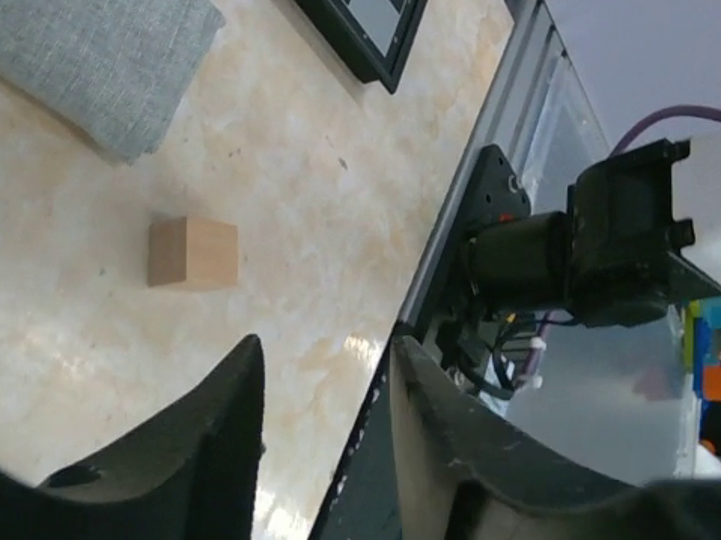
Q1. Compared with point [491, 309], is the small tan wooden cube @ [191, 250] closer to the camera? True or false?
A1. True

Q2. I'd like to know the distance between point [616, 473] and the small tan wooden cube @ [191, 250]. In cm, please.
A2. It comes to 52.9 centimetres.

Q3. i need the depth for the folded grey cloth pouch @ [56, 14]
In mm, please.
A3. Maybe 205 millimetres.

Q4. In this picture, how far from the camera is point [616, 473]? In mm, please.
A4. Depth: 624 millimetres.

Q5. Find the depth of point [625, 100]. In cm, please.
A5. I'd estimate 67.2 centimetres.

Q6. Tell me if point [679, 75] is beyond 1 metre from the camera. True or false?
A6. False

